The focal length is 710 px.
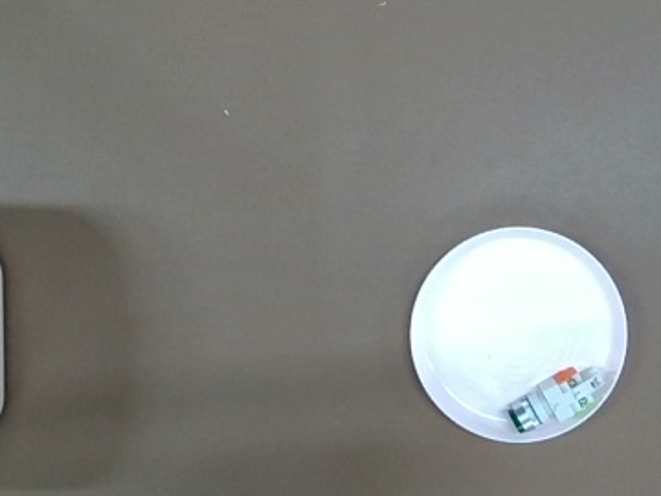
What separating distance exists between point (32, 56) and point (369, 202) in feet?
1.09

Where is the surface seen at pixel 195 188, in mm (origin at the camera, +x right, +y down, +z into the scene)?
(-118, -52, 658)

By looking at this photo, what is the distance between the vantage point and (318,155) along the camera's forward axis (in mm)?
638

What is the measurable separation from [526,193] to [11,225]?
1.523 feet

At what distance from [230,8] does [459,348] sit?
0.36 metres

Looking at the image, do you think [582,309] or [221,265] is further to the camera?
[221,265]

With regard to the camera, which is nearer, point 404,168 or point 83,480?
point 404,168

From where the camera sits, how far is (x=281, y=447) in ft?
2.10

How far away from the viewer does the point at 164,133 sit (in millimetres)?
664

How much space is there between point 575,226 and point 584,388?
0.14m

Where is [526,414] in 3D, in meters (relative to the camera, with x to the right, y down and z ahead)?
(0.164, 0.140, 0.575)

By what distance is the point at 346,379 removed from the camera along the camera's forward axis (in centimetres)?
63.2

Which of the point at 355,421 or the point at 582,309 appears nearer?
the point at 582,309

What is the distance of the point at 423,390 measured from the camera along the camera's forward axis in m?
0.62

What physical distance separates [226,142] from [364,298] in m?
0.18

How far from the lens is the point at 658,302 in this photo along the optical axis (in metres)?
0.58

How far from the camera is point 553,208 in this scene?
600 mm

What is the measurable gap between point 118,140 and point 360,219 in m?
0.23

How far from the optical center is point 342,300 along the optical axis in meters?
0.63

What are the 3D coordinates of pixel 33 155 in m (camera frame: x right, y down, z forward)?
(-0.264, -0.083, 0.686)

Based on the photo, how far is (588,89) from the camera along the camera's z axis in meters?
0.60
